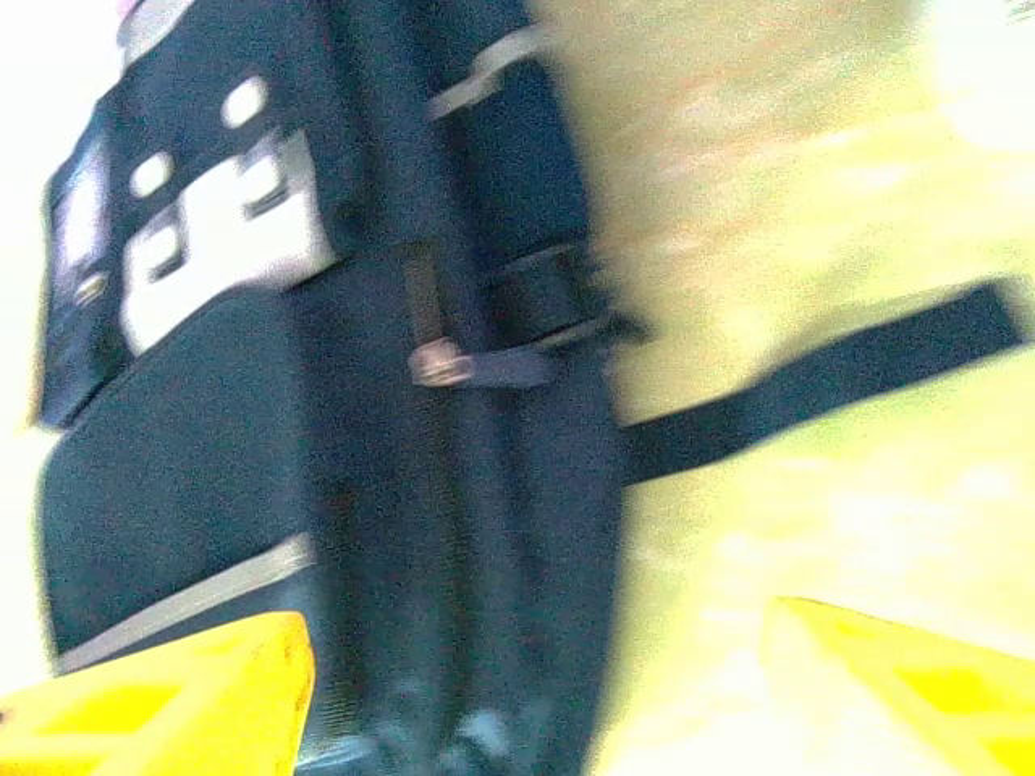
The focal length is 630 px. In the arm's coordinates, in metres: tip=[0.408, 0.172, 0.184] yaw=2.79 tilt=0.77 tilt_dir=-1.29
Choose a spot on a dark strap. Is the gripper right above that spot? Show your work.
Dark strap: at (825, 388)
Spot straight below the gripper: (758, 543)
Offset right in the image ≈ 0.029 m
Offset up in the image ≈ 0.055 m
Image right, in the arm's axes = (cos(yaw), sin(yaw)) = (cos(2.79), sin(2.79)) = (-0.939, 0.344)
Image up, in the arm's axes = (-sin(yaw), cos(yaw)) = (-0.344, -0.939)
Move = offset right * image right + offset up * image up = 0.029 * (-0.939, 0.344) + 0.055 * (-0.344, -0.939) = (-0.046, -0.042) m
Target = tip + move = (0.408, 0.172) + (-0.046, -0.042) = (0.362, 0.130) m
Distance to move = sqrt((-0.046)^2 + (-0.042)^2) = 0.062 m
Lined up (within 0.02 m)? 0.062 >= 0.02, so no
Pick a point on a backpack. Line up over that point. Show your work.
Backpack: at (324, 469)
Spot straight below the gripper: (758, 543)
Offset right in the image ≈ -0.099 m
Offset up in the image ≈ 0.030 m
Image right, in the arm's axes = (cos(yaw), sin(yaw)) = (cos(2.79), sin(2.79)) = (-0.939, 0.344)
Image up, in the arm's axes = (-sin(yaw), cos(yaw)) = (-0.344, -0.939)
Move = offset right * image right + offset up * image up = -0.099 * (-0.939, 0.344) + 0.030 * (-0.344, -0.939) = (0.083, -0.062) m
Target = tip + move = (0.408, 0.172) + (0.083, -0.062) = (0.491, 0.110) m
Distance to move = sqrt(0.083^2 + (-0.062)^2) = 0.104 m
Lined up before the move (within 0.02 m)? 0.104 >= 0.02, so no
